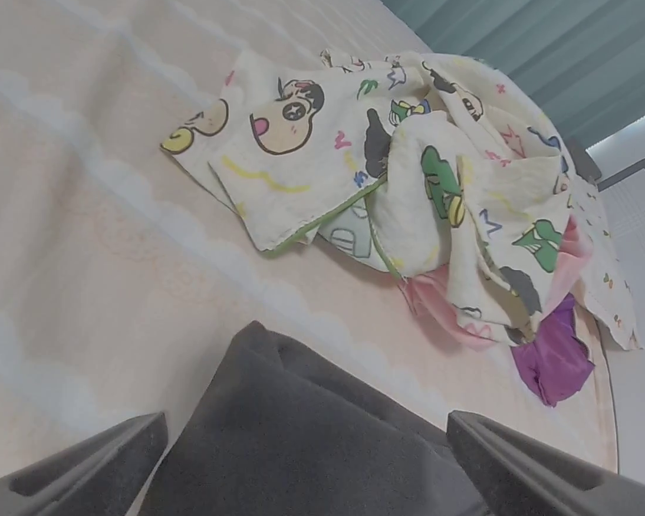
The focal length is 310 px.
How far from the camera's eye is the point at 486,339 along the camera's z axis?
16.5cm

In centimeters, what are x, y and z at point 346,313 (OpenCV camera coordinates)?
(1.3, 2.9, 15.7)

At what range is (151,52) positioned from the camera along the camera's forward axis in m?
0.146

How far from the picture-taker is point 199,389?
98 mm

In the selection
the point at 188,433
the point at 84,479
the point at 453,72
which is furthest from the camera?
the point at 453,72

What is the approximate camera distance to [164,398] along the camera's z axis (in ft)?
0.293

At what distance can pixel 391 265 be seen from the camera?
0.507 feet

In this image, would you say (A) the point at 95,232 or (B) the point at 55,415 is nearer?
(B) the point at 55,415

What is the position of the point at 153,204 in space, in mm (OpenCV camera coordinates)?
(-69, -23, 115)

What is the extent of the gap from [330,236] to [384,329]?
2.51 inches

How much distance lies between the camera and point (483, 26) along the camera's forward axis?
3.224 feet

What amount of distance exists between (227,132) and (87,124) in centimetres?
6.5

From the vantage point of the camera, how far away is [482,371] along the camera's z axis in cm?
22.3

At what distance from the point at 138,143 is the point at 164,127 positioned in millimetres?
18

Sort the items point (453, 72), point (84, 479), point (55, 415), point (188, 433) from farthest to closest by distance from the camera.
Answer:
point (453, 72) > point (188, 433) > point (55, 415) > point (84, 479)

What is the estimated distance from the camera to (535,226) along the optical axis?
179 millimetres

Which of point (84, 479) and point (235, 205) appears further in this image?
point (235, 205)

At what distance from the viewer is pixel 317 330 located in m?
0.141

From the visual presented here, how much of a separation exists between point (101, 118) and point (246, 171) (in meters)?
0.074

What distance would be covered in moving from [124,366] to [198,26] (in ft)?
0.749

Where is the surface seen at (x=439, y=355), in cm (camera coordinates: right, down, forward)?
(7.9, 6.5, 19.3)

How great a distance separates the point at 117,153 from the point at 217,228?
56 mm

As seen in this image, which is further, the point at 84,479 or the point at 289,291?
the point at 289,291
